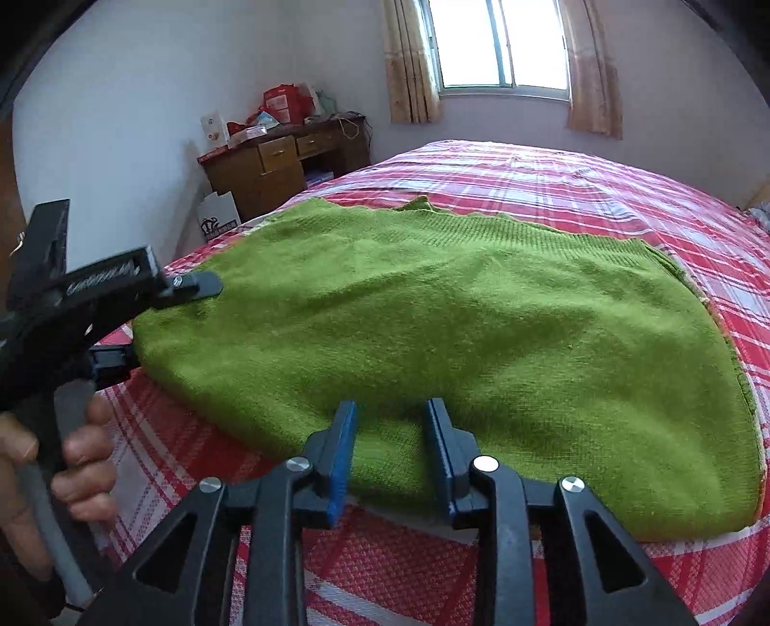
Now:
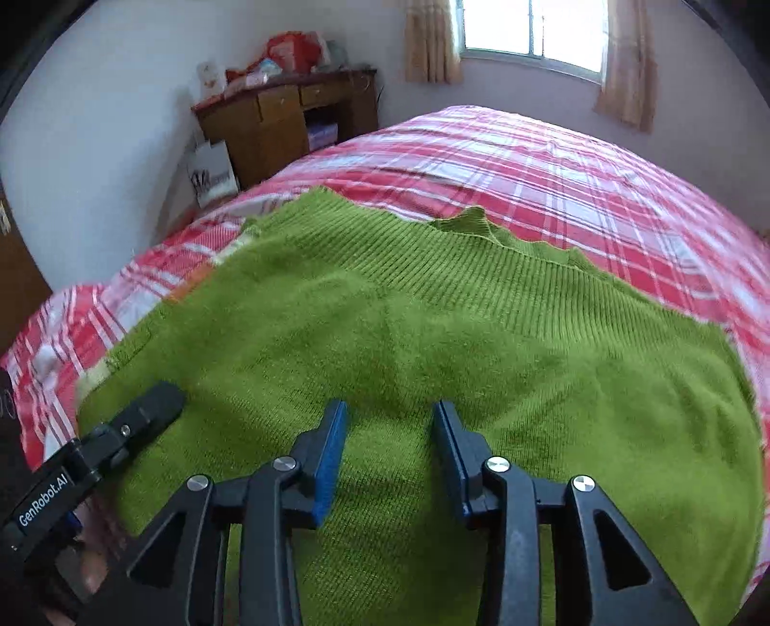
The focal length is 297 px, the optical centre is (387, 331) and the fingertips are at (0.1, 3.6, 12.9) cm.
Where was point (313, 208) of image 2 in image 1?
[309, 207]
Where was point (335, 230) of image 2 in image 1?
[324, 215]
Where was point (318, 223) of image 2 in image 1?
[313, 213]
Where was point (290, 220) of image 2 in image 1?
[294, 213]
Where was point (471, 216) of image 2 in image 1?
[418, 201]
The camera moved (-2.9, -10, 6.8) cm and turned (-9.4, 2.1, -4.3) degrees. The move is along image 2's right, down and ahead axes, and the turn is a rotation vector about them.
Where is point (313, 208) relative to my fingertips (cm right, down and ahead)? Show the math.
In image 1: (309, 207)
Lens distortion: too large to triangulate
Depth by eye ≈ 21.0 cm
Right of the camera ≈ -5.7 cm
Down from the camera ≈ -9.5 cm
From the fingertips = (right, down, depth) − fingertips = (-5.7, -9.5, 21.0) − (0.1, 3.6, 12.9) = (-5.8, -13.1, 8.1) cm
Between the fingers? no
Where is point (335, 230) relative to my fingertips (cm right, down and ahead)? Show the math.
In image 1: (324, 215)
Lens distortion: too large to triangulate
Depth by eye ≈ 19.3 cm
Right of the camera ≈ -3.5 cm
Down from the camera ≈ -6.9 cm
From the fingertips = (right, down, depth) − fingertips = (-3.5, -6.9, 19.3) − (0.1, 3.6, 12.9) = (-3.6, -10.5, 6.4) cm
Between the fingers? no
